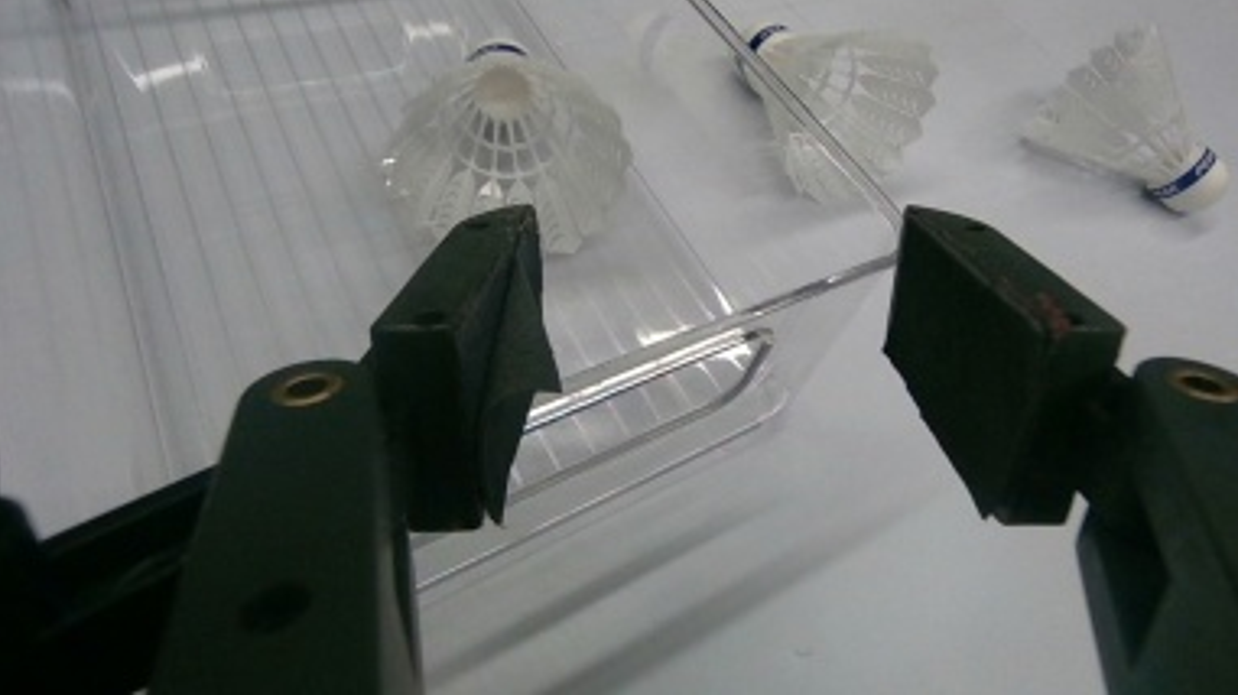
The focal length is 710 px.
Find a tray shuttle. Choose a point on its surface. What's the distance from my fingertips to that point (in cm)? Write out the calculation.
Where the fingertips would meet: at (715, 275), depth: about 10.8 cm
Tray shuttle: at (505, 144), depth: about 23.5 cm
Ahead = object depth - fingertip depth = 23.5 - 10.8 = 12.7 cm
Right of the fingertips: about -6.4 cm
Down from the fingertips: about -4.9 cm
Straight-line distance = sqrt(ahead^2 + right^2 + down^2) = sqrt(12.7^2 + (-6.4)^2 + (-4.9)^2) = 15.0 cm
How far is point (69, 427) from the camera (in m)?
0.165
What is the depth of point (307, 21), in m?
0.262
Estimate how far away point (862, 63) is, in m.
0.245
